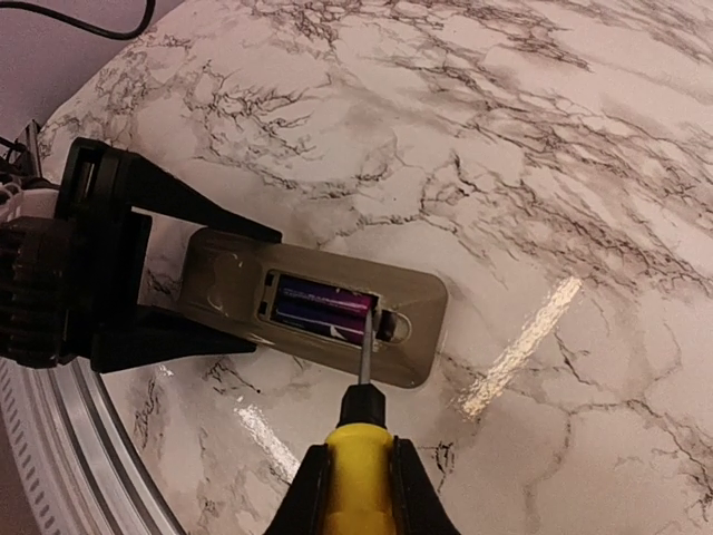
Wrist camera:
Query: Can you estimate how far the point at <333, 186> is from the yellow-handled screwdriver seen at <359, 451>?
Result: approx. 0.163 metres
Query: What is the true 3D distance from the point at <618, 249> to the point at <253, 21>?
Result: approx. 0.392 metres
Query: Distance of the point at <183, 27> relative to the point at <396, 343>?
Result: approx. 0.478 metres
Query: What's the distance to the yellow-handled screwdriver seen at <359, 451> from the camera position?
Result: approx. 0.084 metres
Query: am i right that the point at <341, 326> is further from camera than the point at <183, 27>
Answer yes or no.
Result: no
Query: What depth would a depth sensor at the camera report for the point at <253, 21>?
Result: approx. 0.346 metres
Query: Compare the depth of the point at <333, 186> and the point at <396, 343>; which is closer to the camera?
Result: the point at <396, 343>
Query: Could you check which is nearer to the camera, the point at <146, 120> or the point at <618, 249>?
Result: the point at <618, 249>
